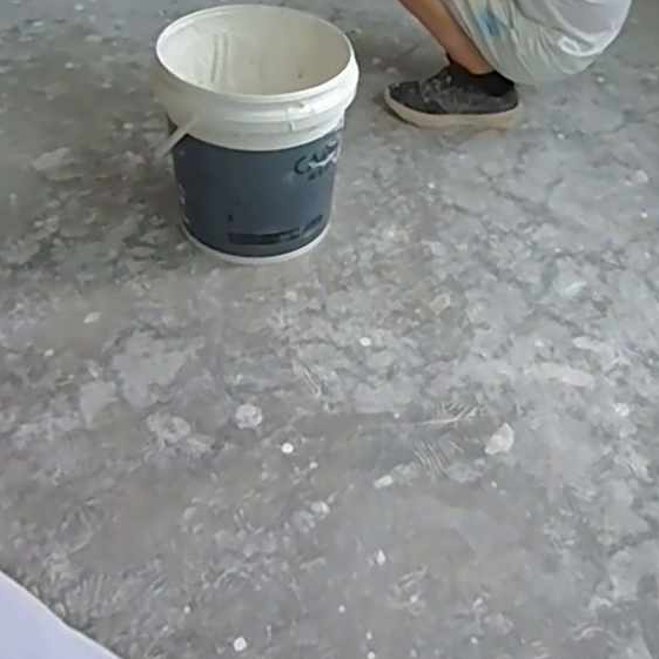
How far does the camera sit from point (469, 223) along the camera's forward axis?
1.364m

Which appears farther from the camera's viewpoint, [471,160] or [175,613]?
[471,160]

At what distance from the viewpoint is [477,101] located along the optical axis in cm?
153.6

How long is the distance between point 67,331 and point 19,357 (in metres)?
0.073

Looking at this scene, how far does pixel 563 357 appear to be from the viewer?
1161 millimetres

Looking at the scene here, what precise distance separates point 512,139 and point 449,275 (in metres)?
0.470

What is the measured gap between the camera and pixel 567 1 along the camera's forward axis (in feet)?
4.212

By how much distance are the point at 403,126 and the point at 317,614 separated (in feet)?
3.374

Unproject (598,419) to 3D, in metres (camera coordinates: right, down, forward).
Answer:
(0.384, 0.124, 1.089)

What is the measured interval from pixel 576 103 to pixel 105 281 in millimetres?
1131

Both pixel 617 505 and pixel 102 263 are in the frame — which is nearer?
pixel 617 505

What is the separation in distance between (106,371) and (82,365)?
0.118ft

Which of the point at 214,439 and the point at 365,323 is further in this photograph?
the point at 365,323

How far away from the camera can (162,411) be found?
1058 millimetres

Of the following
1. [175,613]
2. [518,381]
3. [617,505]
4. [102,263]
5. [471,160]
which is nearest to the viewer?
[175,613]

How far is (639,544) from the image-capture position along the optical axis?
96.7 centimetres

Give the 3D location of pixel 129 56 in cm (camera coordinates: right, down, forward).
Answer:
(-45.7, -62.6, 167.9)

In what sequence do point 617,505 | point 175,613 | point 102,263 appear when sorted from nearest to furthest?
point 175,613
point 617,505
point 102,263

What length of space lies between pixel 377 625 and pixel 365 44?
1.397 meters

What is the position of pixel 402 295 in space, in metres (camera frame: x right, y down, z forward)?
(0.120, -0.060, 1.231)

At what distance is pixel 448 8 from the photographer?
4.442ft

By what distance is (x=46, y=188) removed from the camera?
1.345 metres

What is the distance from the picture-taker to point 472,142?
60.68 inches
